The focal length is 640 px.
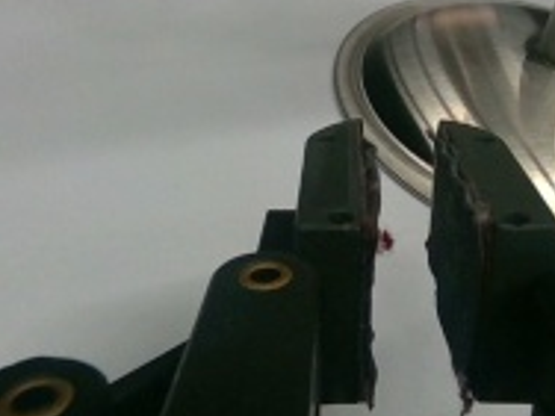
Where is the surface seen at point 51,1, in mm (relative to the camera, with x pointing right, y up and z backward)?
(-81, 75, -234)

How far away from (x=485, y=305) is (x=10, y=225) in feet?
0.402

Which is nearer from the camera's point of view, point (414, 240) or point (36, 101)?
point (414, 240)

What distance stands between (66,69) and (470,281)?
0.165 m

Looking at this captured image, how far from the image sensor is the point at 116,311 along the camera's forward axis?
146 mm

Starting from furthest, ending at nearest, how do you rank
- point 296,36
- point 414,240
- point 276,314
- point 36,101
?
point 296,36 → point 36,101 → point 414,240 → point 276,314

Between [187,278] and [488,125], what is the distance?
10.7 cm

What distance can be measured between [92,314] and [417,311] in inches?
2.88

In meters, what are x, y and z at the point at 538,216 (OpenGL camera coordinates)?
(0.031, -0.001, -0.074)

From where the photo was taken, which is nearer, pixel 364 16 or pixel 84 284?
pixel 84 284

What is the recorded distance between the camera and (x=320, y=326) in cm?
7.0

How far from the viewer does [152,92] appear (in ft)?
0.661

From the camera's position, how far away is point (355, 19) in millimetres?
246

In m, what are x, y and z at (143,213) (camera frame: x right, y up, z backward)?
(-0.033, -0.001, -0.166)

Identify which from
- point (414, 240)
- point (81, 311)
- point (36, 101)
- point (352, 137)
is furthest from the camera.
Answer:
point (36, 101)

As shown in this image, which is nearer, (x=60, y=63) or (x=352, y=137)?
(x=352, y=137)

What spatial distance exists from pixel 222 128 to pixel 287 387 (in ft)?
0.462

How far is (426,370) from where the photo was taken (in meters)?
0.141

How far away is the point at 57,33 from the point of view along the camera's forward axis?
0.723ft

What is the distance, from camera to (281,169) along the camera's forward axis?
182 mm

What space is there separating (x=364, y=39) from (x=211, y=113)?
6.8 centimetres

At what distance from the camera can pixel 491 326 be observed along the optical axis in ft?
0.254

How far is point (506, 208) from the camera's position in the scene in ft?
0.250
